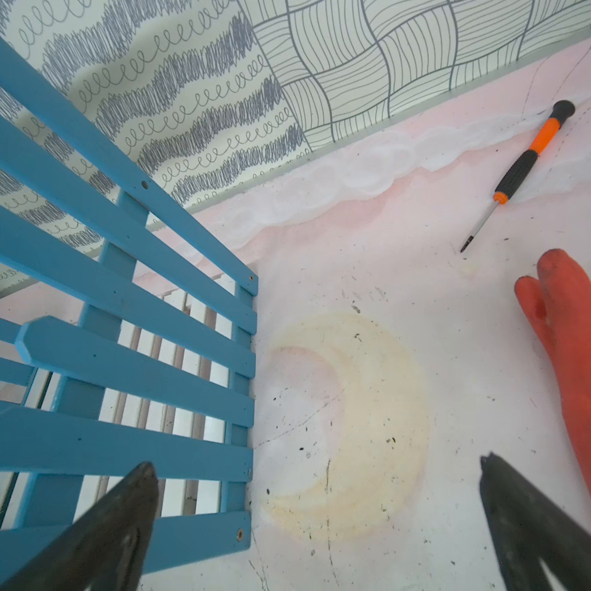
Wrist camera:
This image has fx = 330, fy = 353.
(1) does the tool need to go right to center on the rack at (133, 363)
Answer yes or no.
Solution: no
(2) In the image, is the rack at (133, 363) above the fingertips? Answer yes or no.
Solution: yes
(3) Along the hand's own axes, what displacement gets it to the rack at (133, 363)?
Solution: left: 10.0 cm / down: 2.7 cm / forward: 8.2 cm
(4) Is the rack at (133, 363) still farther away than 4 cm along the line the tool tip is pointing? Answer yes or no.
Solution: yes
